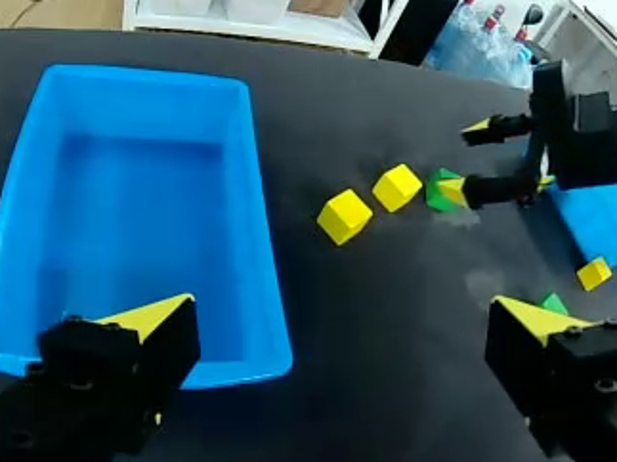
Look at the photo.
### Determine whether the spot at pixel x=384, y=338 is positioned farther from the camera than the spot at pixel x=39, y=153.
Yep.

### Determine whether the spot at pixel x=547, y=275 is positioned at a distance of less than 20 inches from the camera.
Yep.

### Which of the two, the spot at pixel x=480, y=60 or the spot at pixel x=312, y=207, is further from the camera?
The spot at pixel x=480, y=60.

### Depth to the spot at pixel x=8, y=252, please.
7 inches.

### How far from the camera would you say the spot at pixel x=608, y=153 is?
10 inches.

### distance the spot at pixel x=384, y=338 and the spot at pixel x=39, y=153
12 inches.

